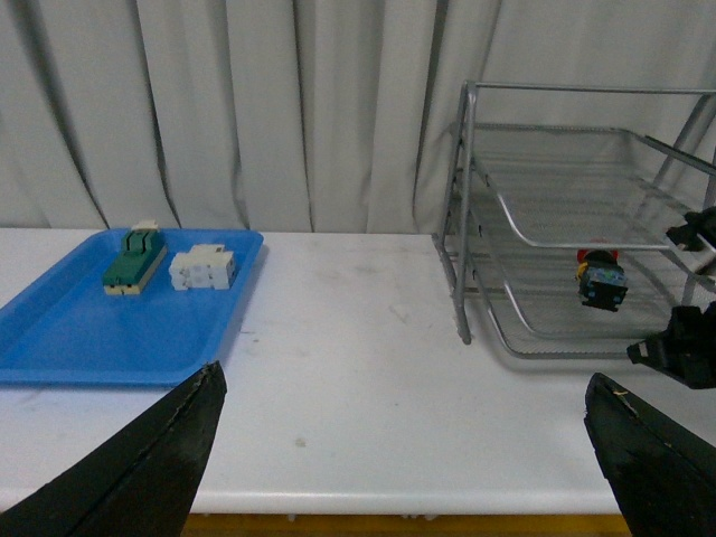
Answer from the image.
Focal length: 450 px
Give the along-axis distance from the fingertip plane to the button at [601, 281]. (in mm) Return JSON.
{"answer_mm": 299}
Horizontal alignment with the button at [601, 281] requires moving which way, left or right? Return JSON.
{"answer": "right"}
